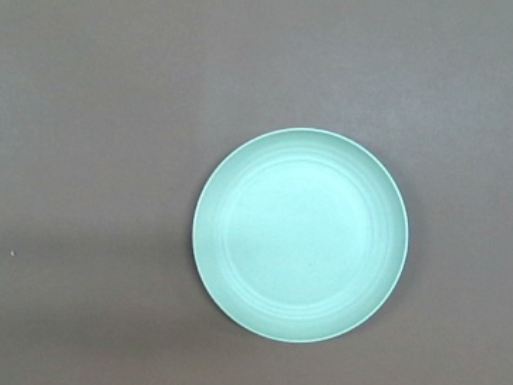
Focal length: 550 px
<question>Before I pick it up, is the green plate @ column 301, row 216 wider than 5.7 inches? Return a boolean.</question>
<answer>true</answer>
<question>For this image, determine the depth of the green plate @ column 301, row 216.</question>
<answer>Roughly 58.4 centimetres.</answer>
